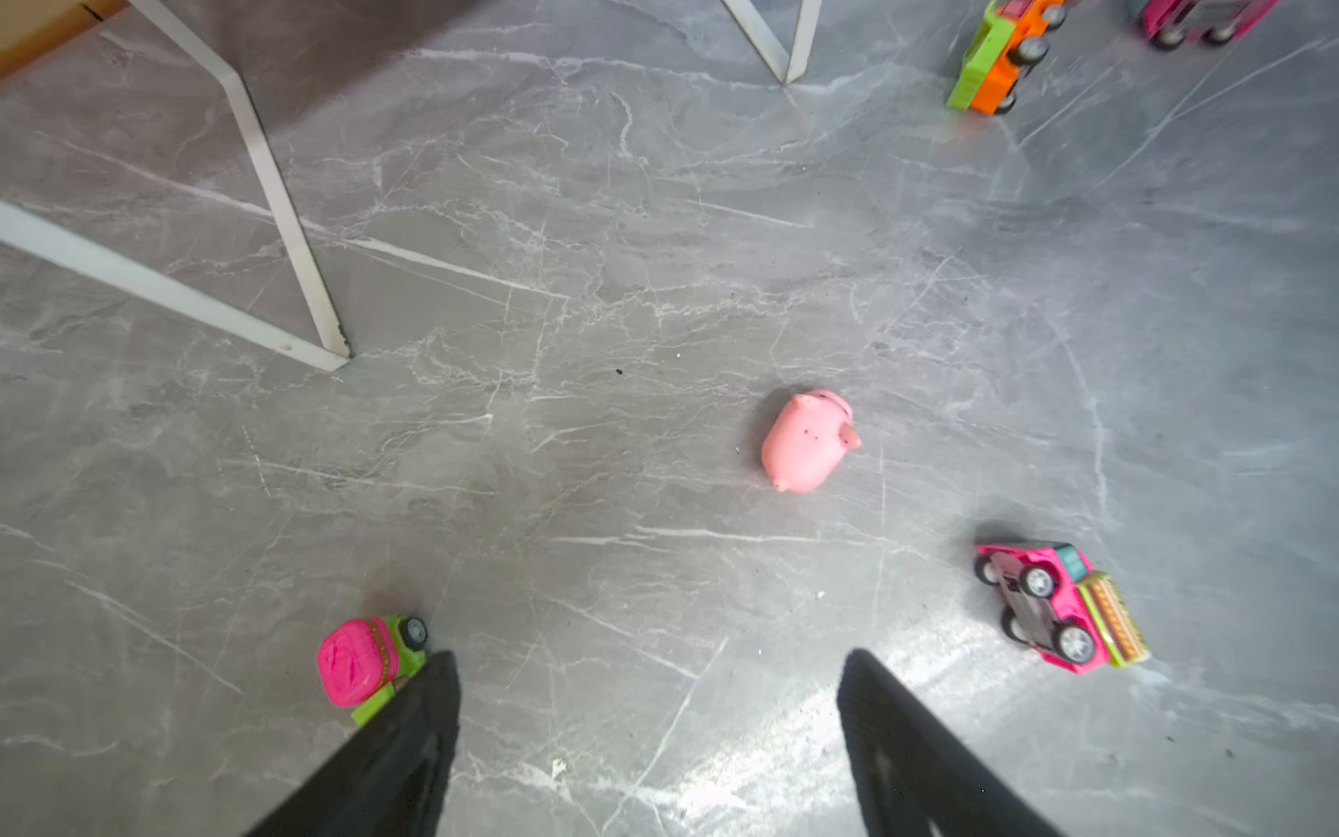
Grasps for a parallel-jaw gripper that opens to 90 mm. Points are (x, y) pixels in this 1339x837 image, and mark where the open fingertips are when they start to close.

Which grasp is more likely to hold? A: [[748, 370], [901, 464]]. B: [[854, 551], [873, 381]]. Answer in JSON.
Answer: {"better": "A", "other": "slips"}

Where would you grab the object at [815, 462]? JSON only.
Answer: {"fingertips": [[757, 401], [847, 488]]}

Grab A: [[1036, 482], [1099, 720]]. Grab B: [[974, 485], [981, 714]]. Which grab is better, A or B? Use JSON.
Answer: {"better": "A", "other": "slips"}

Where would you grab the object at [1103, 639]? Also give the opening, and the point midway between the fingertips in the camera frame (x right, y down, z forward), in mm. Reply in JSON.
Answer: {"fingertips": [[981, 619], [1104, 570]], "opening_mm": 54, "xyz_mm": [162, 72, 195]}

